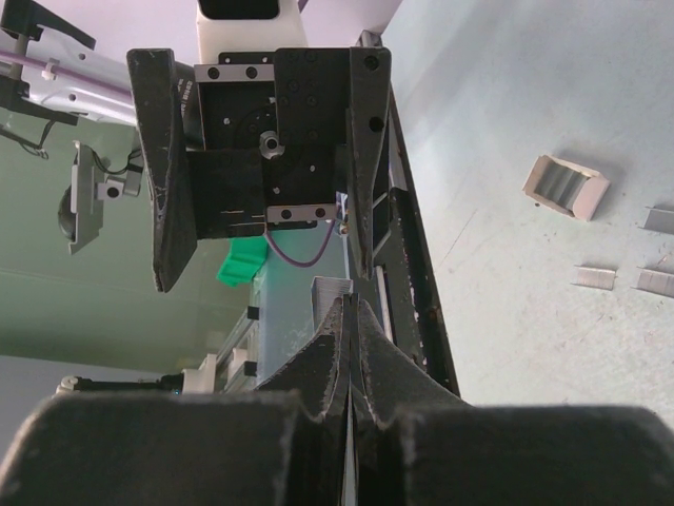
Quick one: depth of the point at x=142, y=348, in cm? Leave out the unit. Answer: 200.6
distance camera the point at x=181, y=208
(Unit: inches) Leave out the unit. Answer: 8.4
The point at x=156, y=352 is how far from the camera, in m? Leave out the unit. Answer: 2.038
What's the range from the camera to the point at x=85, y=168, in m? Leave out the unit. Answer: 0.844
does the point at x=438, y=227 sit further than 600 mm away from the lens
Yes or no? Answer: no
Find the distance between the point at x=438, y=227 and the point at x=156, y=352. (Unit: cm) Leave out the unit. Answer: 188.2
